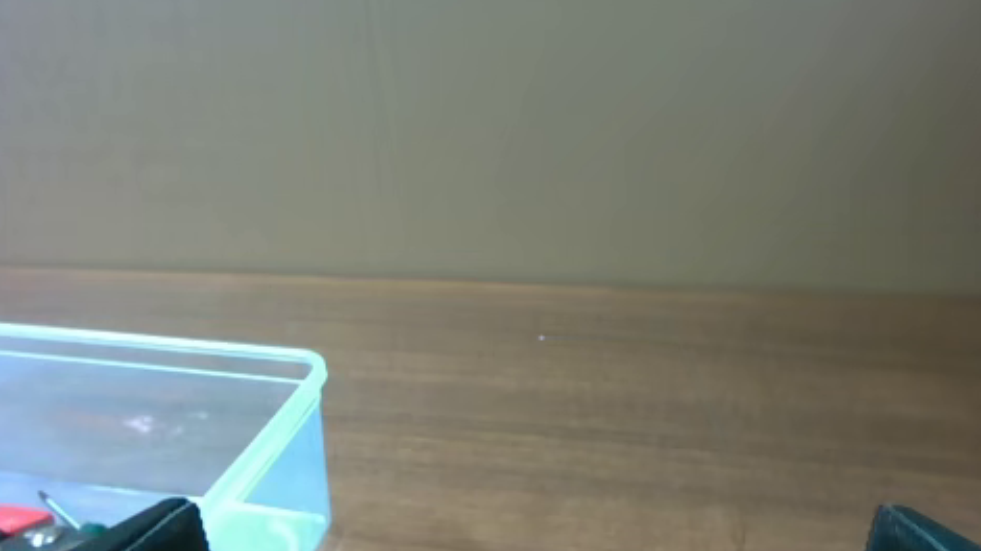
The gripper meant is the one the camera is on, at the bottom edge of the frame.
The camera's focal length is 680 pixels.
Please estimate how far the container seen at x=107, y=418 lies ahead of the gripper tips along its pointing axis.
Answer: Still 232 millimeters.
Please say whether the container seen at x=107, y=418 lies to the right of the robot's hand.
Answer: No.
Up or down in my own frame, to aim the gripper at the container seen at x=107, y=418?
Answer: The gripper should go down.
